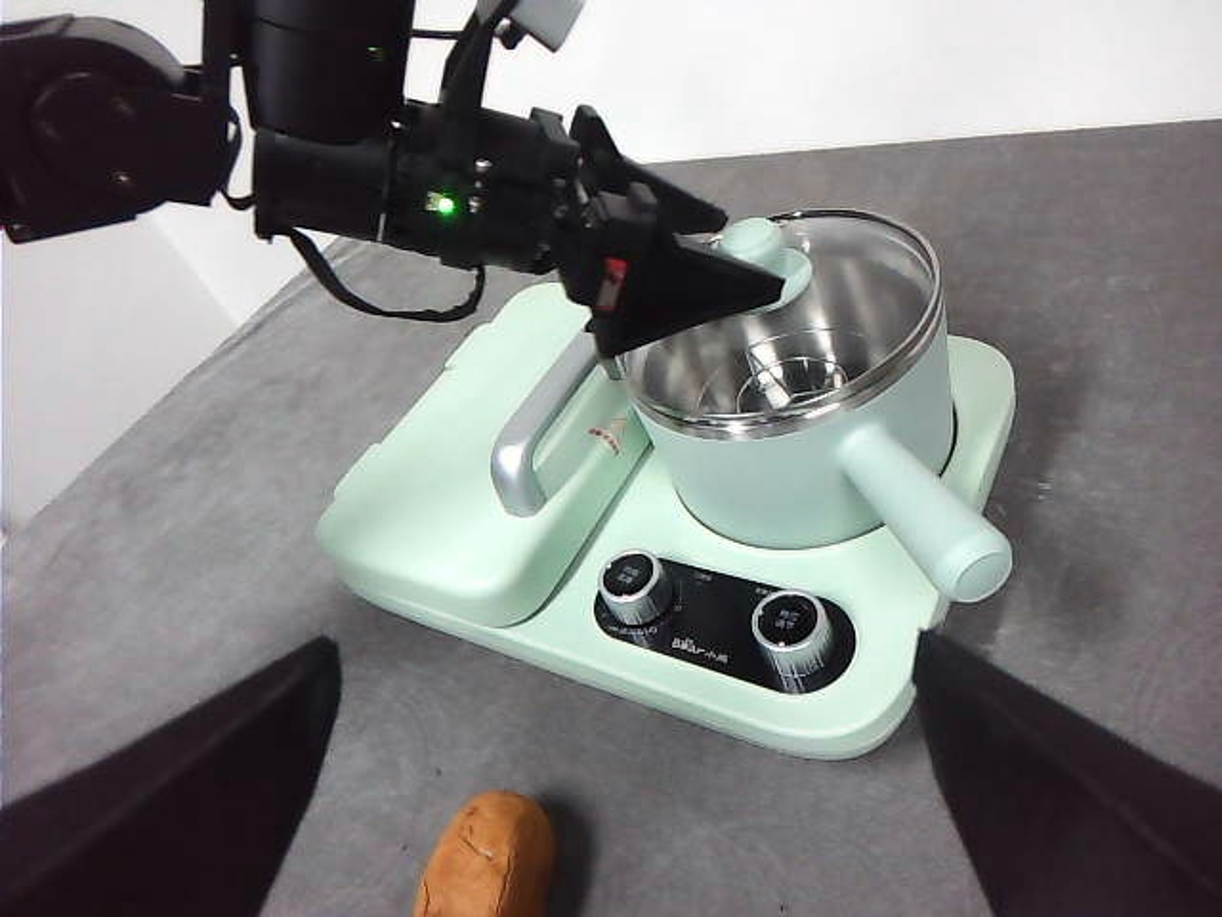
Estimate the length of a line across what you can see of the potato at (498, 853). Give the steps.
Real size ≈ 5.7 cm
Edges: (432, 853), (556, 853)
Apparent size = 556 − 432 = 124 px
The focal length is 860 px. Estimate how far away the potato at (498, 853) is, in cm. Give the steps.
Distance from the camera = focal length × real size ÷ apparent size = 860 × 5.7 ÷ 124 = 39.5 cm
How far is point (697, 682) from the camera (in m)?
0.391
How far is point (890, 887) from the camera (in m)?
0.357
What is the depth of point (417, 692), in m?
0.514
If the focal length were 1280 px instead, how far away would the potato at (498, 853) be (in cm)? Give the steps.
Distance from the camera = focal length × real size ÷ apparent size = 1280 × 5.7 ÷ 124 = 58.8 cm
